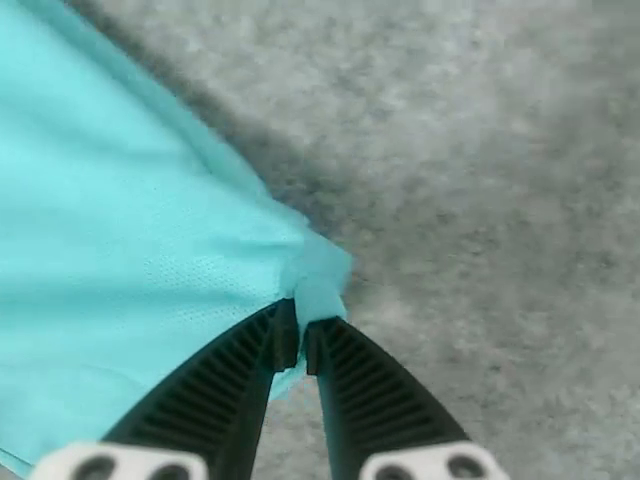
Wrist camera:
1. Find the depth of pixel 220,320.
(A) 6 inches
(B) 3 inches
(A) 6 inches
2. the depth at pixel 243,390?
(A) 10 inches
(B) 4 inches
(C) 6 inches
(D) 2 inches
(B) 4 inches
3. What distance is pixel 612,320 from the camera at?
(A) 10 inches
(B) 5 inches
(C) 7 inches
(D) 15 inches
(C) 7 inches
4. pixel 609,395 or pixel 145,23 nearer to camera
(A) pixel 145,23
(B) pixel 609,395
(A) pixel 145,23
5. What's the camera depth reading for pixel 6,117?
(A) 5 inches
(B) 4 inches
(A) 5 inches
